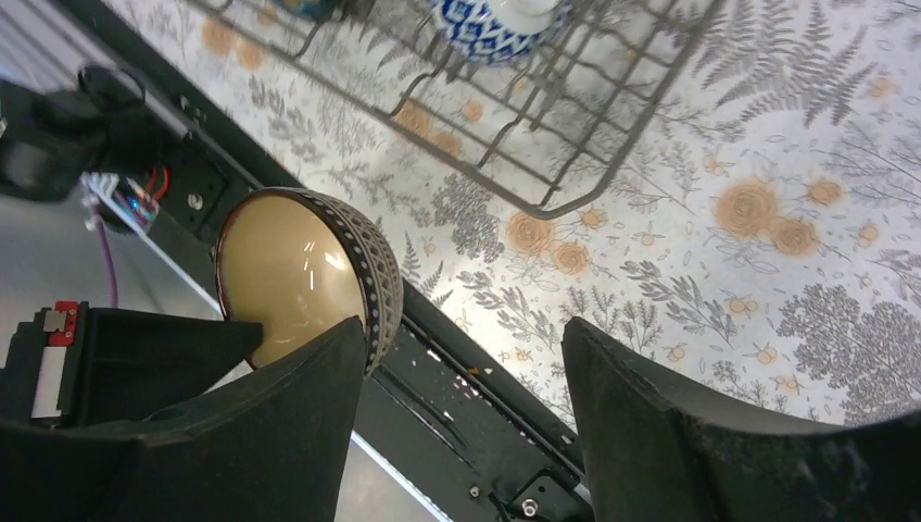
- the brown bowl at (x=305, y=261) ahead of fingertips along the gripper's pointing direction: 81 millimetres
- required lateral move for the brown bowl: left
